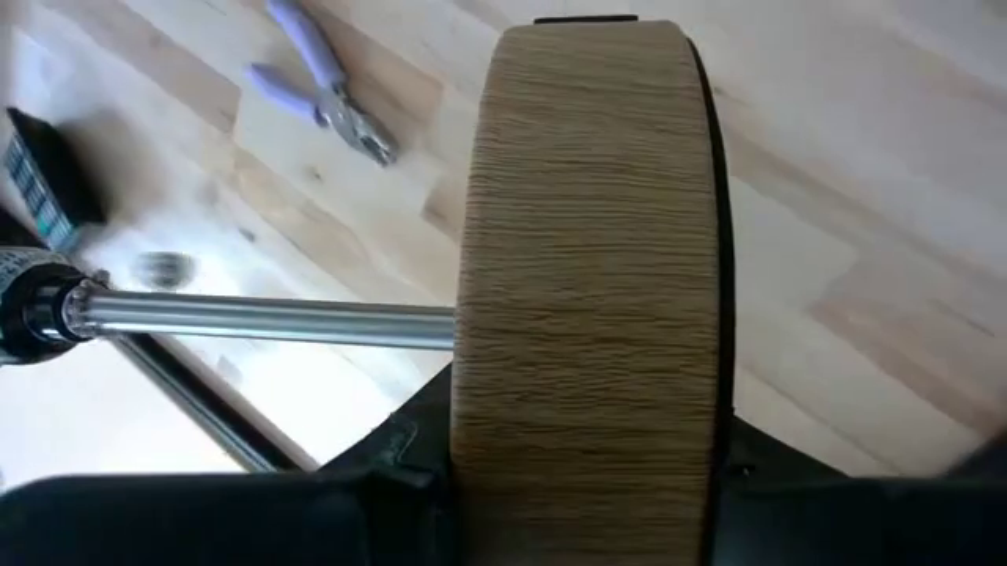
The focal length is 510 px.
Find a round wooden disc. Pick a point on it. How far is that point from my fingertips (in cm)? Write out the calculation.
Where the fingertips would meet: pixel (554, 377), depth ≈ 11.0 cm
Round wooden disc: pixel (590, 283), depth ≈ 7.0 cm
Ahead = object depth - fingertip depth = 7.0 - 11.0 = -4.0 cm
Right of the fingertips ≈ 0.1 cm
Down from the fingertips ≈ -2.0 cm
Straight-line distance = √(ahead² + right² + down²) = √((-4.0)² + 0.1² + (-2.0)²) = 4.5 cm
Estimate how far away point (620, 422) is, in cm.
6.6
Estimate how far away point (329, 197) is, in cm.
40.0
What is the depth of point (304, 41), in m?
0.347
